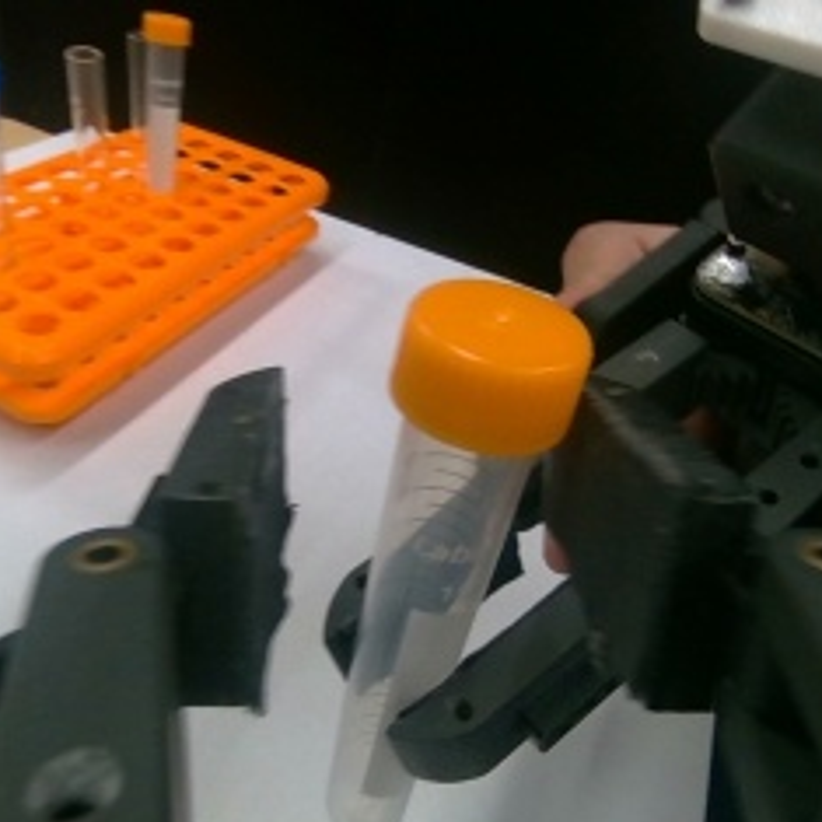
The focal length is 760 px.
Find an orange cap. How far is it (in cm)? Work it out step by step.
Pixel: (494, 355)
Edges: (403, 338), (576, 395)
Size in the image = √((576 − 403)² + (395 − 338)²) = 182 px
Actual size ≈ 1.7 cm
Depth = focal length × actual size / size in the image = 760 × 1.7 / 182 = 7.1 cm
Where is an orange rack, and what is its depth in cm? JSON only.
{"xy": [127, 260], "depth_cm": 33.9}
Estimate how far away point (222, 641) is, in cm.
7.9
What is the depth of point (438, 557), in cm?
9.3
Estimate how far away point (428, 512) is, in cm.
8.6
